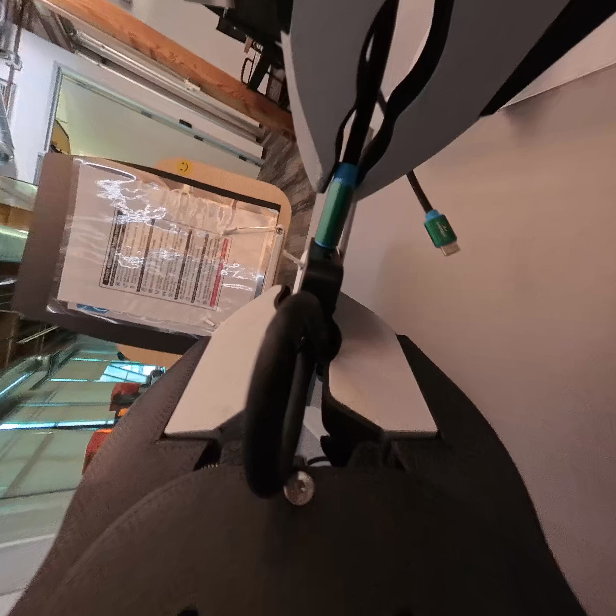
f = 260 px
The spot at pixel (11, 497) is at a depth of 2.9 meters.
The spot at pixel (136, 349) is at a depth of 0.4 meters.
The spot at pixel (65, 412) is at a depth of 4.6 meters.
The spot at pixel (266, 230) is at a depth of 0.4 meters.
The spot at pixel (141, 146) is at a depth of 3.6 meters.
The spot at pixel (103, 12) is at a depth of 2.0 meters.
